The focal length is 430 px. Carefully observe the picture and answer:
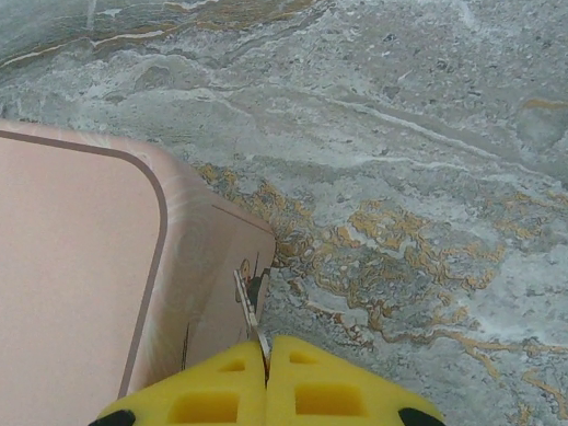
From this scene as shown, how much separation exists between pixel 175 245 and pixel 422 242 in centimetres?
9.6

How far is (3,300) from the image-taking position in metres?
0.084

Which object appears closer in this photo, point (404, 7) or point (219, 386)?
point (219, 386)

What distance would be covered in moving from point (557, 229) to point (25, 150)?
0.154 m

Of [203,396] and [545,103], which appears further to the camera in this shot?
[545,103]

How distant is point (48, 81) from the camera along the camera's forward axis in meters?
0.193

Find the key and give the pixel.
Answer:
(247, 308)

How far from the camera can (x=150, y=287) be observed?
78mm

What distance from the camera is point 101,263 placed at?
0.263ft

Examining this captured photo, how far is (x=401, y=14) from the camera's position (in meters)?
0.163

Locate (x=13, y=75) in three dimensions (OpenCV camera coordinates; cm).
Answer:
(-13.2, -6.7, 19.9)

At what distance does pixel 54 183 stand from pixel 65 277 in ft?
0.063

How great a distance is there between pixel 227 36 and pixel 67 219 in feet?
0.402

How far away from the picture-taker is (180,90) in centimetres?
17.8

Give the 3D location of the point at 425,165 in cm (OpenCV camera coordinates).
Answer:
(4.9, -1.7, 15.2)

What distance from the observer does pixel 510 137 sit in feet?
0.486

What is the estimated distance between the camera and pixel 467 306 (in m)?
0.143

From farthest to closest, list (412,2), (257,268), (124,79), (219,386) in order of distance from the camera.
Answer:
(124,79) > (412,2) > (257,268) > (219,386)
